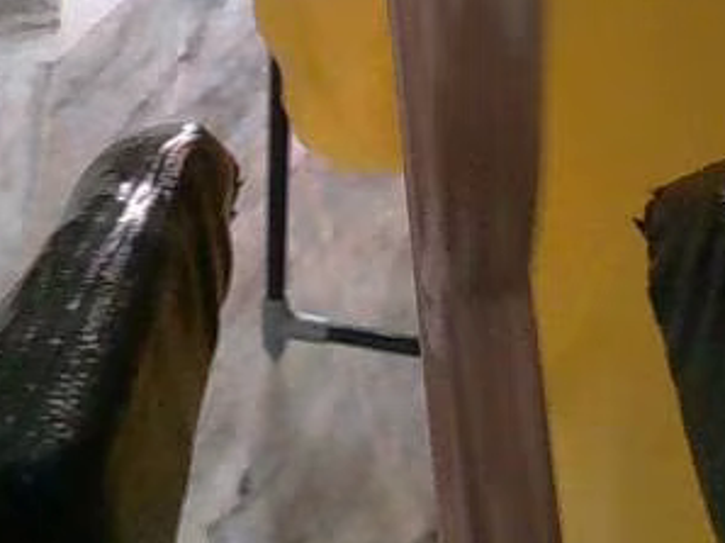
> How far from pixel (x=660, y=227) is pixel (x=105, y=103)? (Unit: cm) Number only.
101.9
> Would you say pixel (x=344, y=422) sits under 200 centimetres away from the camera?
Yes.
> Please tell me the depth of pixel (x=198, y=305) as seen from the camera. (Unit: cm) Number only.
8.7
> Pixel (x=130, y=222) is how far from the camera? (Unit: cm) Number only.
7.9
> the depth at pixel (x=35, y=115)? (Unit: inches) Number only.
41.2
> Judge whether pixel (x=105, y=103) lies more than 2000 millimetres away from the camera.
No.
